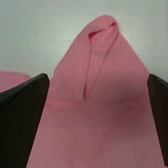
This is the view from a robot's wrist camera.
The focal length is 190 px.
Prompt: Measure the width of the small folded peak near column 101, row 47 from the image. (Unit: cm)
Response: Best guess: 6.4 cm.

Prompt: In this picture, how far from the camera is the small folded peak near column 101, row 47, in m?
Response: The camera is 0.317 m from the small folded peak near column 101, row 47.

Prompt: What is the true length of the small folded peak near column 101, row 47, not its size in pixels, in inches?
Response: close to 6.1 in

